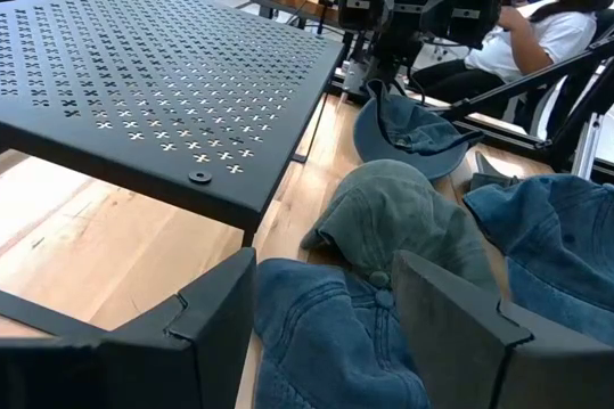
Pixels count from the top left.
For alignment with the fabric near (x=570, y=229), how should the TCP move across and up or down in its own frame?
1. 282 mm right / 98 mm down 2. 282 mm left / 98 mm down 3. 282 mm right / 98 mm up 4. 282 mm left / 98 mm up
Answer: 1
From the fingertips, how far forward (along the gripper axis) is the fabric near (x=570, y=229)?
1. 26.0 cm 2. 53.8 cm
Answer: 1
